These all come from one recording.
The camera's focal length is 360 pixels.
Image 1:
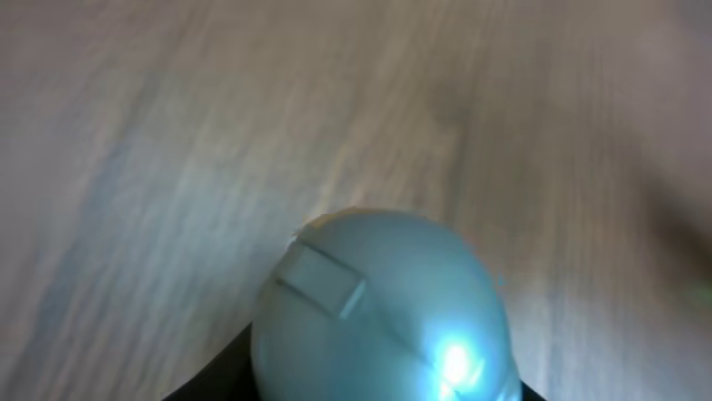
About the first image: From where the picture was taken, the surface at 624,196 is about 27.3 centimetres away.
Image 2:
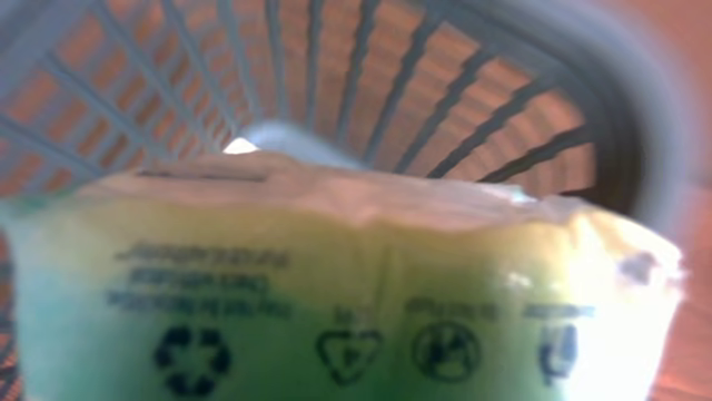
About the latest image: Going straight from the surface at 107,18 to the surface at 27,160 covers 8.7 centimetres.
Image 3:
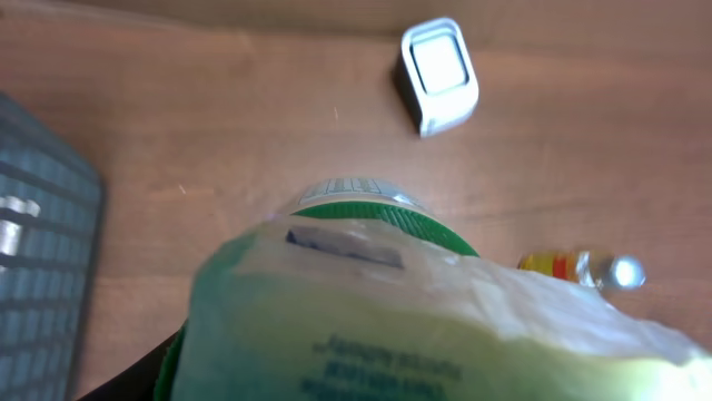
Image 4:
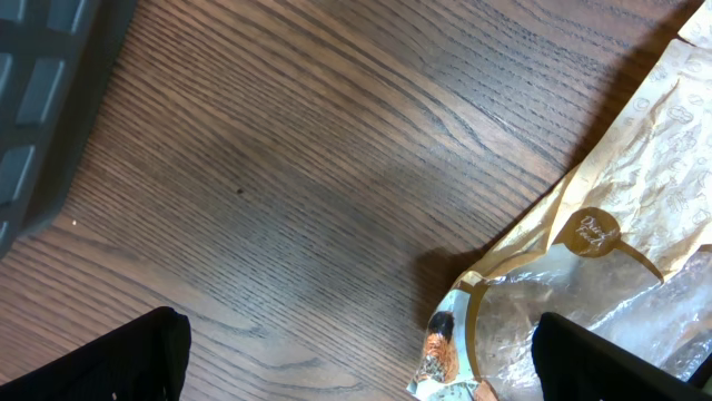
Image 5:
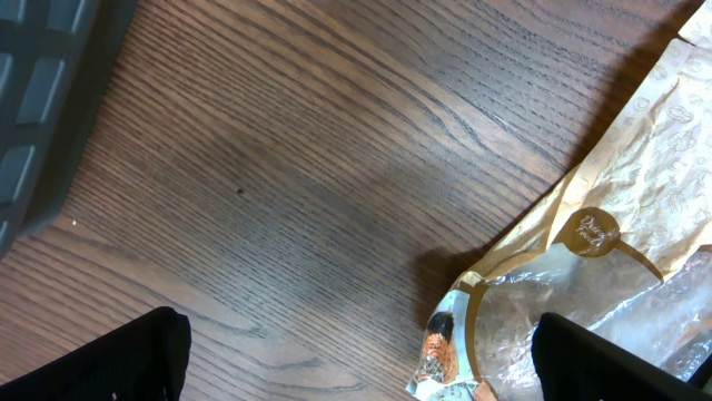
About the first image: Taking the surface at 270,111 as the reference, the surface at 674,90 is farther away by 10.3 centimetres.
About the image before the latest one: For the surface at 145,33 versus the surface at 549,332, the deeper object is the surface at 145,33.
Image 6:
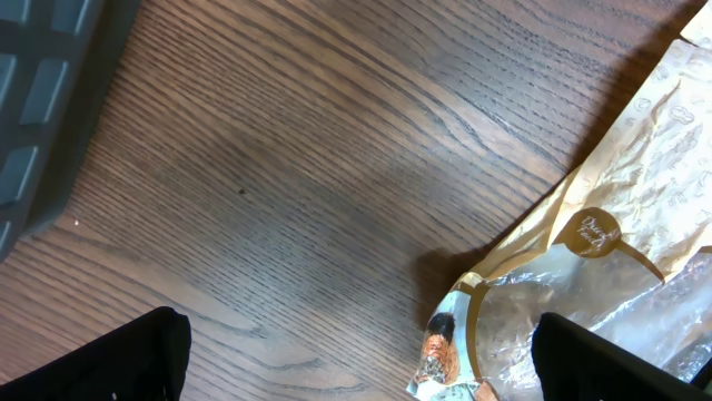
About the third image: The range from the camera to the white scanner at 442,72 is 48.1 centimetres.
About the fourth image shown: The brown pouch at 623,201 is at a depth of 15.7 centimetres.
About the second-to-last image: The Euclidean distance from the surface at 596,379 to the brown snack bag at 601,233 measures 11.0 centimetres.
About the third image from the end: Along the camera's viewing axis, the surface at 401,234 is 19.2 centimetres out.
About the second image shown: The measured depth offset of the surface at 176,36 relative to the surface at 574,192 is 5.4 centimetres.
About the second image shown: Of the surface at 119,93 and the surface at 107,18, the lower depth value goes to the surface at 107,18.
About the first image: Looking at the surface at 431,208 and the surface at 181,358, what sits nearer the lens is the surface at 181,358.
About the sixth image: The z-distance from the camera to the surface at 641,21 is 16.2 centimetres.
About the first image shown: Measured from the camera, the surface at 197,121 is 20.3 centimetres away.
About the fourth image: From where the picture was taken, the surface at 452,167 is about 18.3 centimetres away.
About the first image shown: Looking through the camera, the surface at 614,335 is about 24.0 centimetres away.
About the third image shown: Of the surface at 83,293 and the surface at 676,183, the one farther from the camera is the surface at 676,183.
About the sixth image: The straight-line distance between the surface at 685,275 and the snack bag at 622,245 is 3.8 centimetres.
